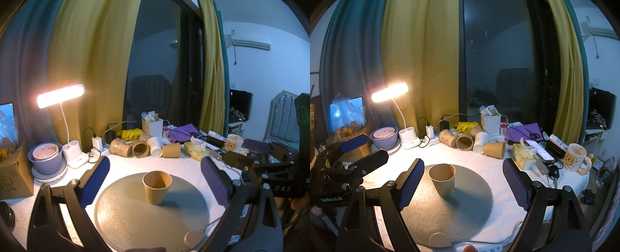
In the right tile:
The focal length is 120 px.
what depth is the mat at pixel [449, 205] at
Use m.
0.271
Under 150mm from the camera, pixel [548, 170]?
No
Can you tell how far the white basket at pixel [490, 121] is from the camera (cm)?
61.7
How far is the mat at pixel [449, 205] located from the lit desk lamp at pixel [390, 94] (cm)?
43.2
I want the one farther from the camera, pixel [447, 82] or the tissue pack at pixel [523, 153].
pixel [447, 82]
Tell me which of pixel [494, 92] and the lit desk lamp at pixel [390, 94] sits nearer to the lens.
lit desk lamp at pixel [390, 94]
